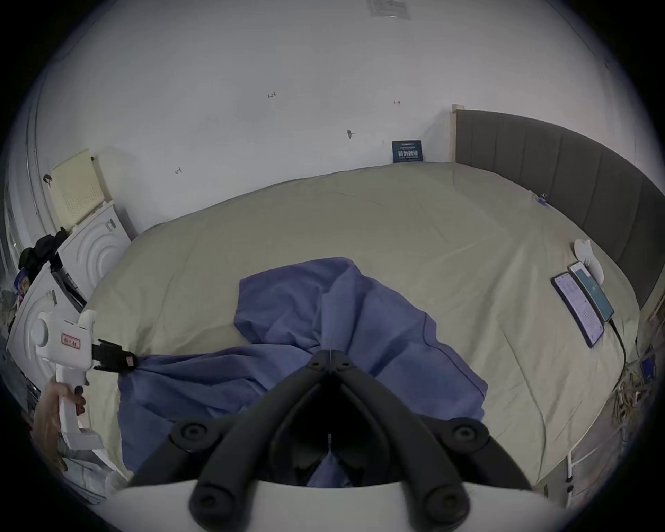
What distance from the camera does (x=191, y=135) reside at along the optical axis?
2.348 ft

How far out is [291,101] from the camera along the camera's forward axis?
71.2 cm

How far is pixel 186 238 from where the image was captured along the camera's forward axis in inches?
23.53

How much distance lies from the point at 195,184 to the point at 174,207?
23.8 centimetres

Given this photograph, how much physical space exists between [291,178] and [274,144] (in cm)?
20.1

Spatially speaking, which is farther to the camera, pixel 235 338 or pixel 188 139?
pixel 188 139

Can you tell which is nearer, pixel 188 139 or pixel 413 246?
pixel 413 246

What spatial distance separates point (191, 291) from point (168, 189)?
39.82 inches

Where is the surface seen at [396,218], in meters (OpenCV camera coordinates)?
(0.149, -0.113, 0.440)

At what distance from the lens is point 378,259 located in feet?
1.115

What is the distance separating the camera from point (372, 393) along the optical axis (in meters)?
0.066

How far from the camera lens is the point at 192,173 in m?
0.844

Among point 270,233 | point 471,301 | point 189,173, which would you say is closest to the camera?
point 471,301

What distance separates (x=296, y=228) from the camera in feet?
1.574

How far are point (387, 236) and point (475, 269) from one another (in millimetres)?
185

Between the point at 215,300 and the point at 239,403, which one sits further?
the point at 215,300

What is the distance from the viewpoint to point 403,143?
879 millimetres

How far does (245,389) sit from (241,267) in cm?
27.3

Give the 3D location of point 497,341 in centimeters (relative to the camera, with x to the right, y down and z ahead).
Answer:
(21.5, 9.7, 18.4)

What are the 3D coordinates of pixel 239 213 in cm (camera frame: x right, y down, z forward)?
(-35.4, -20.2, 67.6)

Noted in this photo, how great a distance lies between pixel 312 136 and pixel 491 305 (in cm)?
98.5

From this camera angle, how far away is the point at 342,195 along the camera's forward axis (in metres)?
0.609

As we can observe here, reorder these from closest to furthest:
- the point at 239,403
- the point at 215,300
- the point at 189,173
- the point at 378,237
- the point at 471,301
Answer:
the point at 239,403
the point at 471,301
the point at 215,300
the point at 378,237
the point at 189,173
